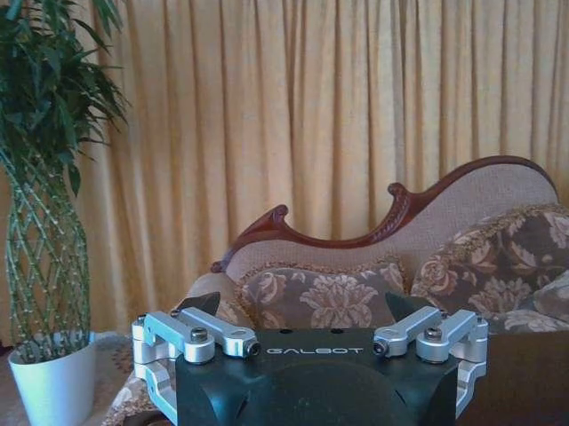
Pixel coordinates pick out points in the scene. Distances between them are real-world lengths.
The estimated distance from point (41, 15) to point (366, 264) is 5.9 ft.
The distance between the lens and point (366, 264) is 5.0 ft.
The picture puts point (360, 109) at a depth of 7.0 ft.
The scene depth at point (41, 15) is 5.0 ft.
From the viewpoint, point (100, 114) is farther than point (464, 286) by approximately 2.2 ft.
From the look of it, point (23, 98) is 4.3 ft from the camera.
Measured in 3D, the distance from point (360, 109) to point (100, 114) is 5.1 ft.
